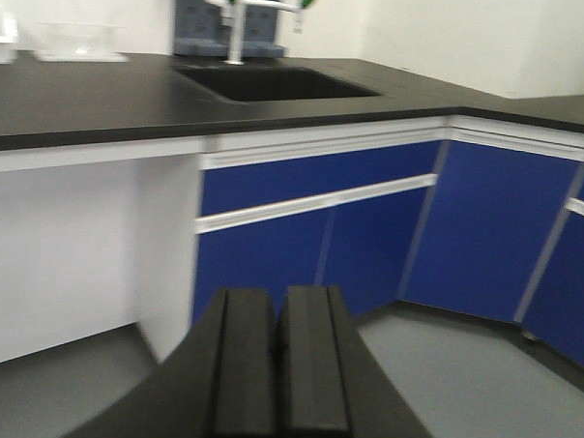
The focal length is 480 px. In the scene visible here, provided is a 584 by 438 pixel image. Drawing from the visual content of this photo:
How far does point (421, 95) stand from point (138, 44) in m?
0.854

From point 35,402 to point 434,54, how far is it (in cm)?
160.9

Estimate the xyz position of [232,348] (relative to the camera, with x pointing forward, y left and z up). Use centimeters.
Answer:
(9.5, 1.2, -2.5)

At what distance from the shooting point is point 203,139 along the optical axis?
91.0 cm

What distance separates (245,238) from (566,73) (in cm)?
127.6

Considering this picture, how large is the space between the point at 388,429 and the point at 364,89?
140.7 cm

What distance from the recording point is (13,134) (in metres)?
0.707

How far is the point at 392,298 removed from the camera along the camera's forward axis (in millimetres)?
1658

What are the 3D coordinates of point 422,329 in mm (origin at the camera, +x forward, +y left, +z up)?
(1637, -434, -368)

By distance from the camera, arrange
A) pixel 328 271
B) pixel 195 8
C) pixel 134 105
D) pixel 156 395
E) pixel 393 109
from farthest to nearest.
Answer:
pixel 195 8 > pixel 328 271 > pixel 393 109 > pixel 134 105 > pixel 156 395

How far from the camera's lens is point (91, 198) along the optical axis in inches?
47.02

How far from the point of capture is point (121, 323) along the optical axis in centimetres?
143.1

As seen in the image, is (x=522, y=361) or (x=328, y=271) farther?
(x=522, y=361)

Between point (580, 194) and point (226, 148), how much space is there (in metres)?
1.061

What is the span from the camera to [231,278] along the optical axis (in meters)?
1.136

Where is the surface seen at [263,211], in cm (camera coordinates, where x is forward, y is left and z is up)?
(110.4, 6.6, 1.8)

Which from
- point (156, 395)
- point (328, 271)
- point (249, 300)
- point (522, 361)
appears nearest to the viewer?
point (156, 395)

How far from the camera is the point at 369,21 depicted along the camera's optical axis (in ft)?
6.190

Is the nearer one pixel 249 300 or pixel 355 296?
pixel 249 300

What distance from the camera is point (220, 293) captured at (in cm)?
11.6

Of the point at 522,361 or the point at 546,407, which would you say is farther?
the point at 522,361

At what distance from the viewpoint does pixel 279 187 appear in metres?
1.100

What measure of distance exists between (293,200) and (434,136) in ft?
1.667
